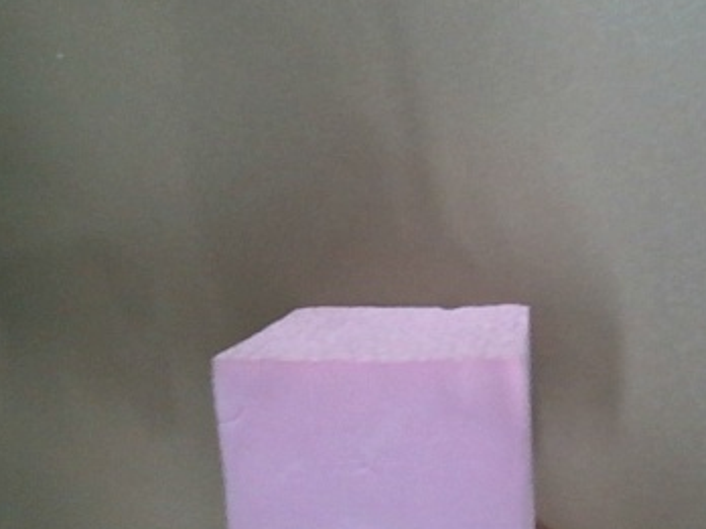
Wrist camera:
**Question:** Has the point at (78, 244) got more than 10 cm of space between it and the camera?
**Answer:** yes

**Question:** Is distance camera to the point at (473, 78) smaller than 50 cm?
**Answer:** yes

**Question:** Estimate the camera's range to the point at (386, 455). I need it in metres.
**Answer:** It's 0.15 m away.

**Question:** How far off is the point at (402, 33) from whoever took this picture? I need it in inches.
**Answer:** 8 in.

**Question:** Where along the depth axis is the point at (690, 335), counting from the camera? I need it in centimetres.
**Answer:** 18 cm or so.

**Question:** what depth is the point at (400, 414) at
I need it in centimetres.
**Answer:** I'd estimate 14 cm.

